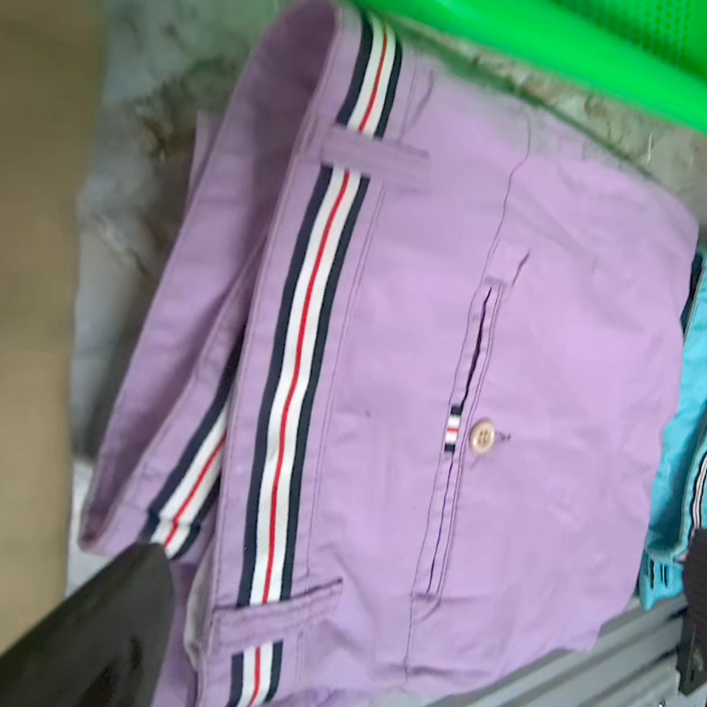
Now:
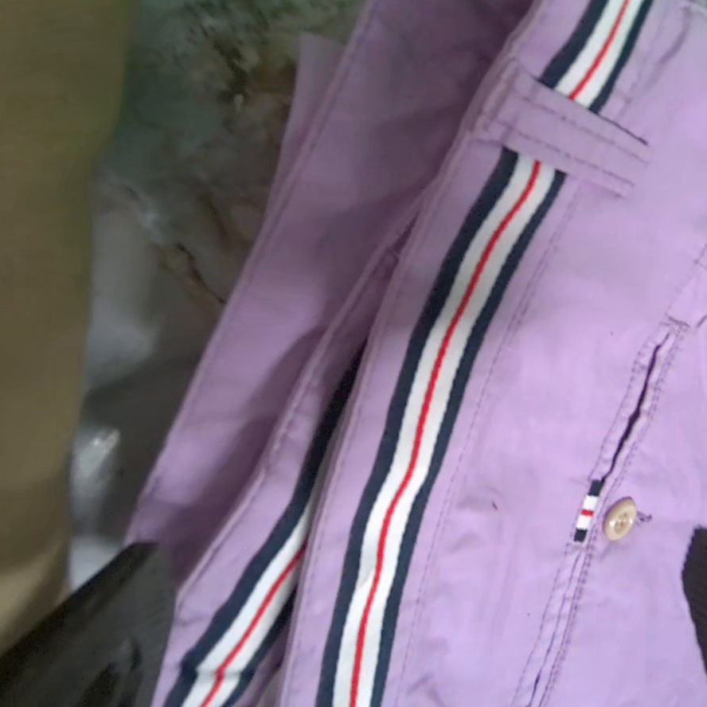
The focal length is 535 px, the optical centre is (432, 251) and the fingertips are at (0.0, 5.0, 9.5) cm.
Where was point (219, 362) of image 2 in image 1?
[158, 315]
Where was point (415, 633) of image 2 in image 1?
[317, 503]
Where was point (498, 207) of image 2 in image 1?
[326, 201]
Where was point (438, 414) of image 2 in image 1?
[311, 340]
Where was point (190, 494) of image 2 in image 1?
[147, 403]
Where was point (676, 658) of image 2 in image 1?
[549, 551]
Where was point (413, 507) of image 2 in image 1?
[302, 407]
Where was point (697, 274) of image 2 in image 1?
[499, 244]
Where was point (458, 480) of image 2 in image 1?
[335, 390]
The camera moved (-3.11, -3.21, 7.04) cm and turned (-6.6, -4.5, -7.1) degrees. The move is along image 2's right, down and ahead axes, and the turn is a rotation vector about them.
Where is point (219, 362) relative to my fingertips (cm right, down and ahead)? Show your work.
Match in image 1: (158, 315)
Lens distortion: small
With the camera's turn undone = (158, 315) rotated by (6.6, 4.5, 7.1) degrees = (208, 222)
Disparity in y = 222 - 362 = -140 px
Pixels from centre = 222 - 251 = -29 px
Depth = (focal length * move down - pixels from centre * move ahead) / disparity = (535 * (-3.21) - (-29) * 7.04) / (-140) = (-1717.35 - (-204.16)) / (-140) = -1513.19 / (-140) = 10.8 cm
Right of the camera: about -4.3 cm
Down from the camera: about 2.1 cm
Offset = (right, down, depth) - fingertips = (-4.3, 2.1, 10.8) - (0.0, 5.0, 9.5) = (-4.3, -2.9, 1.3) cm
Between the fingers? no
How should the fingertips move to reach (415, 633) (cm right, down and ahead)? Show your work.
Match in image 1: (317, 503)
Lens distortion: small
With the camera's turn undone = (317, 503) rotated by (6.6, 4.5, 7.1) degrees = (340, 416)
Disparity in y = 416 - 633 = -217 px
Pixels from centre = 416 - 251 = 165 px
Depth = (focal length * move down - pixels from centre * move ahead) / disparity = (535 * (-3.21) - 165 * 7.04) / (-217) = (-1717.35 - 1161.6) / (-217) = -2878.95 / (-217) = 13.3 cm
Right of the camera: about -0.4 cm
Down from the camera: about 8.9 cm
Offset = (right, down, depth) - fingertips = (-0.4, 8.9, 13.3) - (0.0, 5.0, 9.5) = (-0.4, 3.9, 3.8) cm
Between the fingers? no
